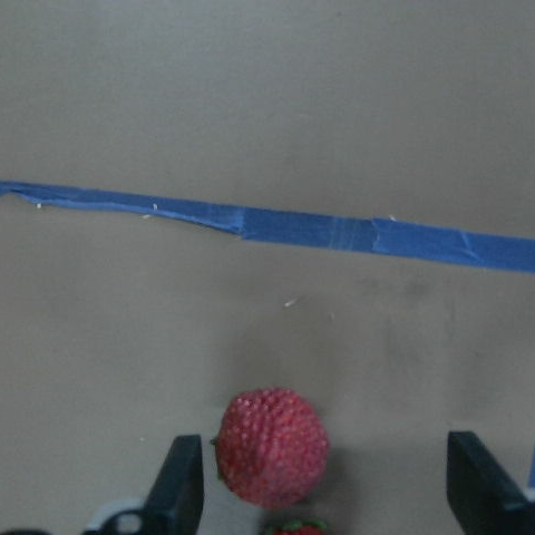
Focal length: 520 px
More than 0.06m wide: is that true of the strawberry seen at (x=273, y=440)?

No

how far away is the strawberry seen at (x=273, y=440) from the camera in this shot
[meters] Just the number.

0.134

